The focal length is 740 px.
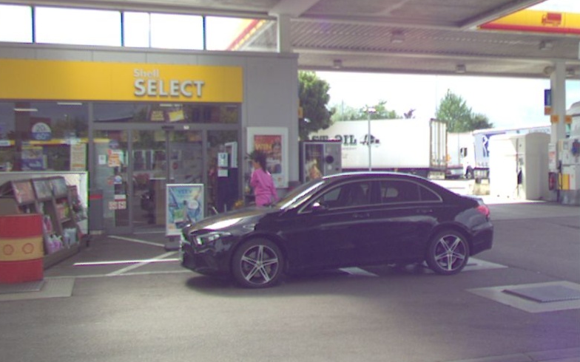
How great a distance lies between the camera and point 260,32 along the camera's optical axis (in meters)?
19.4

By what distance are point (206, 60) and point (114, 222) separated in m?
4.03

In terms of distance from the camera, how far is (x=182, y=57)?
55.3 feet

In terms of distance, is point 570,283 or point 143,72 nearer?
point 570,283

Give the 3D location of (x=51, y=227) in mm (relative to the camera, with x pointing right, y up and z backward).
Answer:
(-3838, -717, -12786)

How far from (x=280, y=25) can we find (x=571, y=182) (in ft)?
40.4

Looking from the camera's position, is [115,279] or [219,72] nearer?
[115,279]

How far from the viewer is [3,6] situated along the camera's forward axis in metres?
16.4

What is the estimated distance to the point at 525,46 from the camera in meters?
22.2

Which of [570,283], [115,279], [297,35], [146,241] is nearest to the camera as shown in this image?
[570,283]

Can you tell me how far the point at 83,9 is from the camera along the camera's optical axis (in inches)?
661

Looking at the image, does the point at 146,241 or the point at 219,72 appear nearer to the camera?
the point at 146,241

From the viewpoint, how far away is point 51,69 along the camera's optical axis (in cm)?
1622

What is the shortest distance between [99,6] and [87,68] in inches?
59.1

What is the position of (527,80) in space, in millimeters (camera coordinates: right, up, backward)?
(10085, 4131, -30149)

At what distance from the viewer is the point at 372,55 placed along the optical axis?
23.3 metres

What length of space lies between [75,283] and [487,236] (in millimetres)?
5781

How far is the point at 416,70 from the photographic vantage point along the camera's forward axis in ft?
93.1

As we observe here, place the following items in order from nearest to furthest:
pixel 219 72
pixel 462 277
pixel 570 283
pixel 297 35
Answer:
pixel 570 283
pixel 462 277
pixel 219 72
pixel 297 35

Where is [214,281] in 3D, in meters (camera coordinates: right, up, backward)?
(-1.02, -1.35, -10.60)

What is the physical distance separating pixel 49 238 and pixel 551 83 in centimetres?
1851

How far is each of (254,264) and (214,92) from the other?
26.2 ft

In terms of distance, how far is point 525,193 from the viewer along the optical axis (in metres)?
26.3
